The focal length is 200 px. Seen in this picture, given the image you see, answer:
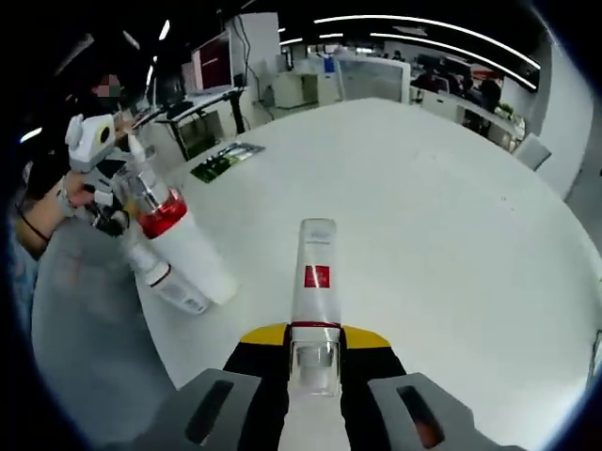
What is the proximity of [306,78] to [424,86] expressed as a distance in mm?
2031

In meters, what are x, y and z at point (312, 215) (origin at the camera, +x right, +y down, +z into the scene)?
(-0.001, -0.026, 0.269)

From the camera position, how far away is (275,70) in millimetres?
2726

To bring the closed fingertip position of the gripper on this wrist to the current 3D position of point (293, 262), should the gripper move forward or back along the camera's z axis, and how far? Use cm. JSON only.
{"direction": "forward", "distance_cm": 9.6}

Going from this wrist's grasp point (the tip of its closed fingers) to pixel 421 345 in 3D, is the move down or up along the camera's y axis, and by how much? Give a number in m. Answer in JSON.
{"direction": "down", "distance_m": 0.053}

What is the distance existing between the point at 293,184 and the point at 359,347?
10.94 inches

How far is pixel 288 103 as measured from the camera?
293.8cm

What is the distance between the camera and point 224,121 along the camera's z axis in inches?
60.85

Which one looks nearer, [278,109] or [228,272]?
[228,272]

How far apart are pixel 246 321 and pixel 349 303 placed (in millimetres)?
105

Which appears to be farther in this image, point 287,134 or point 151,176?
point 287,134

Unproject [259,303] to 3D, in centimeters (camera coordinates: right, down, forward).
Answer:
(-5.6, 7.1, 19.2)

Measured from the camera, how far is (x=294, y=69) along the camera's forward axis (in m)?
2.42

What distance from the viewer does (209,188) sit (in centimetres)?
33.3

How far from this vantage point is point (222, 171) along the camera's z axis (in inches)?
14.42

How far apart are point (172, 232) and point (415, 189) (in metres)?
0.34

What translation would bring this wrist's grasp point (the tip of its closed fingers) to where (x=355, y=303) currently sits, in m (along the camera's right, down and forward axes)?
(0.030, 0.014, 0.061)

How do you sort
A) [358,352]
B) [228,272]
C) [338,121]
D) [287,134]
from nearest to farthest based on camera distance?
[358,352], [228,272], [287,134], [338,121]

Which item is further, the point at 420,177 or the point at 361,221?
the point at 420,177

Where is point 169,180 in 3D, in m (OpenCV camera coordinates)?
(-0.349, -0.132, 0.379)

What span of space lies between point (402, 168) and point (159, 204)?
38.3 centimetres

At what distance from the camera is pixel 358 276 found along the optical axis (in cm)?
20.8

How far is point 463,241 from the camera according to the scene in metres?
0.23

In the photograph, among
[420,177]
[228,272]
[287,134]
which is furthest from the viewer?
[287,134]

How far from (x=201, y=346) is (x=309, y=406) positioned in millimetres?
122

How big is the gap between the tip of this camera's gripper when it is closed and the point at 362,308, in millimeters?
70

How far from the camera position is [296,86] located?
2.75 meters
